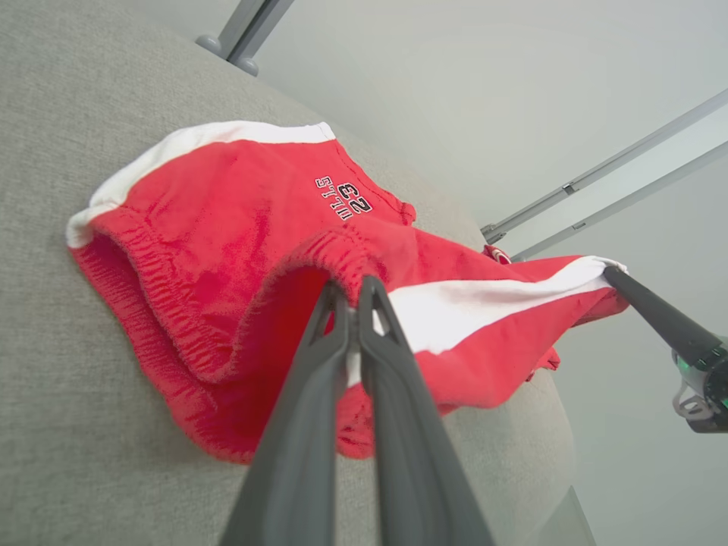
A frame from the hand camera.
Q1. What's the camera depth reading for the point at 96,409?
(1) 0.105m (2) 0.148m
A1. 2

Q2. How much further from the lens than the point at 81,258 is the point at 318,158?
(1) 0.087m (2) 0.177m
A2. 2

Q3. I want to know how far the point at 50,22 is from the camera.
(1) 0.824m (2) 0.219m (3) 0.340m (4) 0.530m
A3. 2

Q4. Guess how far the point at 142,116 is from the lens.
(1) 0.069m (2) 0.229m (3) 0.038m (4) 0.126m
A4. 2

Q5. Tell me the distance between the camera and the point at 213,245.
(1) 0.071m (2) 0.206m (3) 0.352m (4) 0.121m
A5. 2

Q6. i need the depth for the point at 70,28
(1) 0.226m (2) 0.120m
A6. 1

